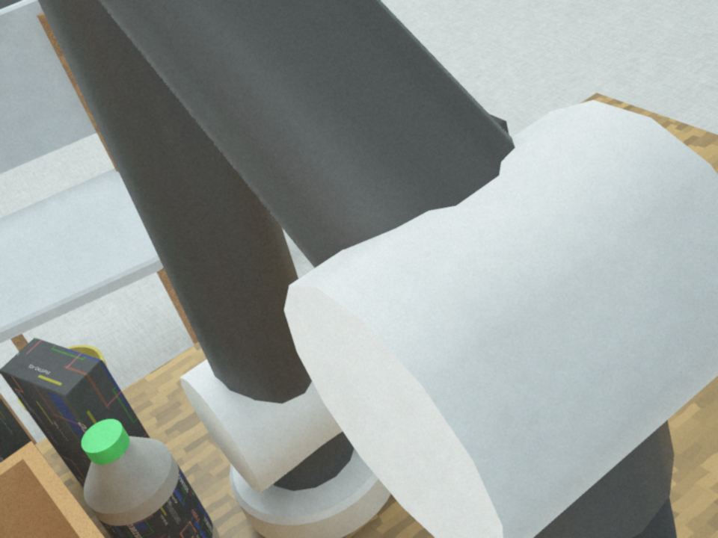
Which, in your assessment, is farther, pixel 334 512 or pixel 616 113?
pixel 334 512

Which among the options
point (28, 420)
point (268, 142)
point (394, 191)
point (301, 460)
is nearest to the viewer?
point (394, 191)

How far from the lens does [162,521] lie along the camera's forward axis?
64.8 cm

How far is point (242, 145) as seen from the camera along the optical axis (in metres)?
0.30

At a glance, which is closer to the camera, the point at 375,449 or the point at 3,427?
the point at 375,449

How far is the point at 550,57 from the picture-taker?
2787 millimetres

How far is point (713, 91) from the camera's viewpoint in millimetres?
2403

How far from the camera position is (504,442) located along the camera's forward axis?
0.23 meters

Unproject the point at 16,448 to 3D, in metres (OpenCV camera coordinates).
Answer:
(-0.268, 0.141, 0.707)

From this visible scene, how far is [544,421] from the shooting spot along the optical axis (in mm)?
233

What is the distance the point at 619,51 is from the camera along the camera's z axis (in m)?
2.70

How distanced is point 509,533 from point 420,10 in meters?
3.27

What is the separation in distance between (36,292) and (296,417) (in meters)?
1.16

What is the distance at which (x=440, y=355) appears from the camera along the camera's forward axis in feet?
0.75

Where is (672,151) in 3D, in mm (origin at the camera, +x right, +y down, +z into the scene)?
(91, -34, 263)

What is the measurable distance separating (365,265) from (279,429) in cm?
39.2

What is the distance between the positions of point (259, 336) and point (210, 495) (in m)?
0.24
